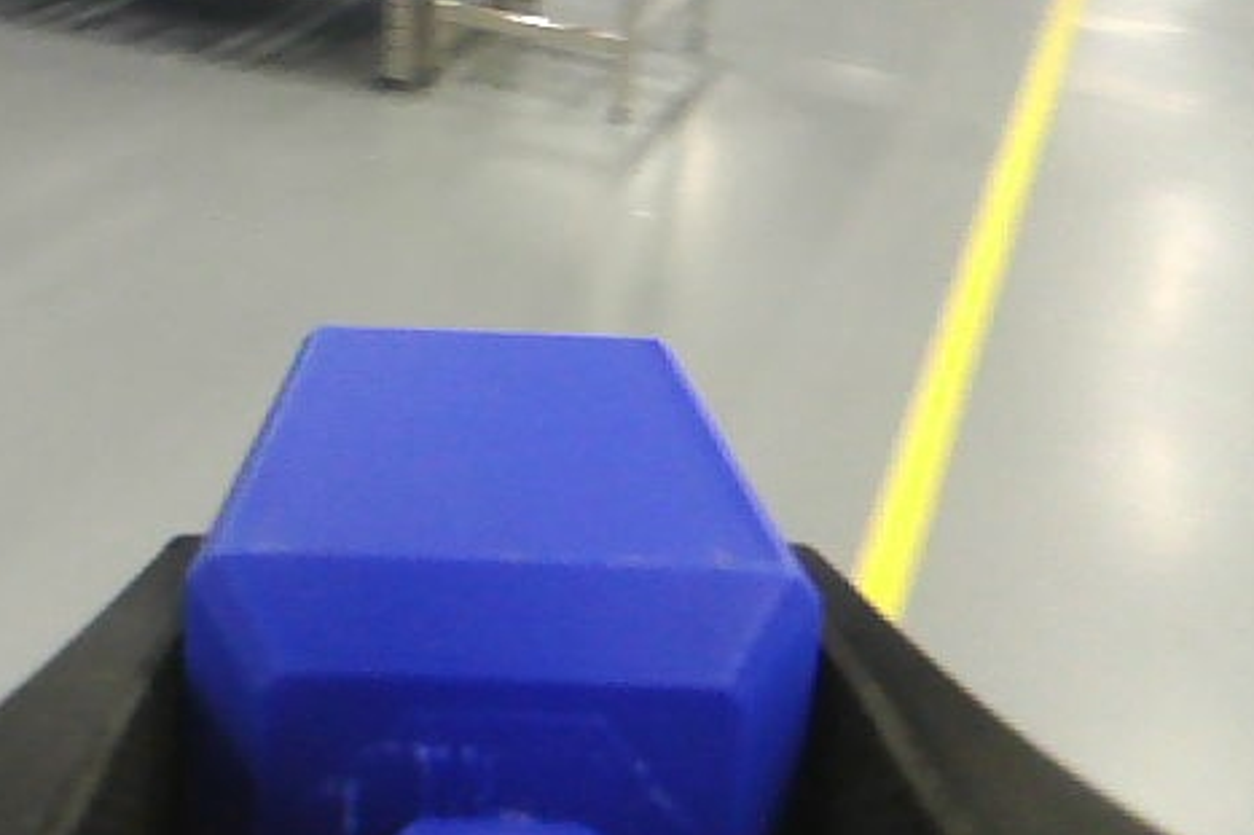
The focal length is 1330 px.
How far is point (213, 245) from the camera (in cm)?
233.6
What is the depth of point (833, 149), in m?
2.85
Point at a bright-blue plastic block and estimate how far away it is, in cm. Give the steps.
Pixel: (495, 583)
Edges: (189, 661), (814, 661)
Size in the image = 814 − 189 = 625 px
Actual size ≈ 4.6 cm
Distance from the camera = focal length × actual size ÷ size in the image = 1330 × 4.6 ÷ 625 = 9.8 cm
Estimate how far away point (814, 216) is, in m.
2.56
